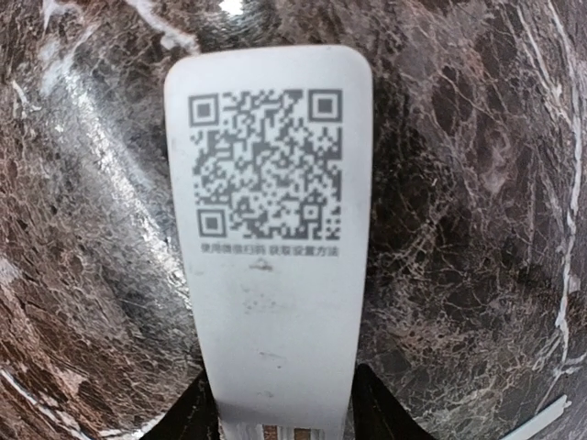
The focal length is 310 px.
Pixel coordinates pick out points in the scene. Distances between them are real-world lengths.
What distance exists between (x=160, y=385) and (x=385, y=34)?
0.136 m

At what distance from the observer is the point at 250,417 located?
0.084 m

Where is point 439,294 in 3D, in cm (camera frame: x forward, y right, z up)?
(9.3, 5.1, -2.4)

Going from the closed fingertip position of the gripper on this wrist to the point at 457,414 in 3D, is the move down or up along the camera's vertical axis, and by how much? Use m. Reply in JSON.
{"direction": "down", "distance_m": 0.037}

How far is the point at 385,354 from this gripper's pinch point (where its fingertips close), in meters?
0.035

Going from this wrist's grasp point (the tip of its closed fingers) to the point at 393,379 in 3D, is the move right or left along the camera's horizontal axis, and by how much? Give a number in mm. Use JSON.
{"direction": "right", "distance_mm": 39}

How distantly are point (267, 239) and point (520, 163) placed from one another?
0.087 m

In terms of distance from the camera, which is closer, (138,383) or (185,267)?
(185,267)

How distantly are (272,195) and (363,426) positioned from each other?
72 mm

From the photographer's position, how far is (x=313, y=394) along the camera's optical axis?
0.256ft

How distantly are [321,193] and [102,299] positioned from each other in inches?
3.13

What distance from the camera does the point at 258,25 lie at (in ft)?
0.234

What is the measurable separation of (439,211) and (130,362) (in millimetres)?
115

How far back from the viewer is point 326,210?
0.199ft

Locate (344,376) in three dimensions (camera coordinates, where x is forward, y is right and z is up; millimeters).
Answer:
(75, 16, -41)

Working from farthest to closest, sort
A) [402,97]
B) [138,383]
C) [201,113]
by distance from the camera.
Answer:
[138,383] > [402,97] > [201,113]

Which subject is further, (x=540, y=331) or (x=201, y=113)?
(x=540, y=331)

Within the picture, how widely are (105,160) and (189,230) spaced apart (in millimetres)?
39

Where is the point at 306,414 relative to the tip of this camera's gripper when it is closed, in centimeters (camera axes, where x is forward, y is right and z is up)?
(-1.2, 0.6, -0.6)

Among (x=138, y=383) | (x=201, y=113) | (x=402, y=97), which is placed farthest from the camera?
(x=138, y=383)

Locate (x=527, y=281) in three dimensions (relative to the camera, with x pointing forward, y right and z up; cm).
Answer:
(9.4, 9.3, -2.3)

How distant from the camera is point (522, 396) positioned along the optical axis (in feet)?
0.369

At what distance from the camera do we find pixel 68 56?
0.070 meters

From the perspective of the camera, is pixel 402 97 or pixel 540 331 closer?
pixel 402 97

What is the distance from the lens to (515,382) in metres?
0.109

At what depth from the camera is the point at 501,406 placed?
0.369ft

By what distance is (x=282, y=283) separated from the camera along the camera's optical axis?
67 mm
